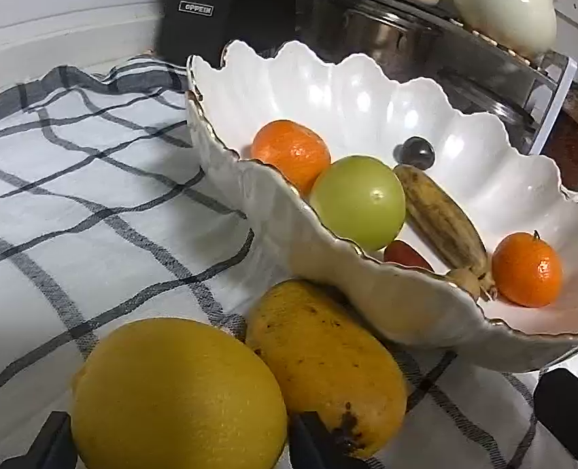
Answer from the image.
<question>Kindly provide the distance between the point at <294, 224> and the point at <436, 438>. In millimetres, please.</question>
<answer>roughly 108mm</answer>
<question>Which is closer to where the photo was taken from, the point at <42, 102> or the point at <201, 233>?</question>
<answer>the point at <201, 233></answer>
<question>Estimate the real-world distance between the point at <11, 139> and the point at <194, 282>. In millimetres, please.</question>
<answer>roughly 178mm</answer>
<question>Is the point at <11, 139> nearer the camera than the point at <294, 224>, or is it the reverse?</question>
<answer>the point at <294, 224></answer>
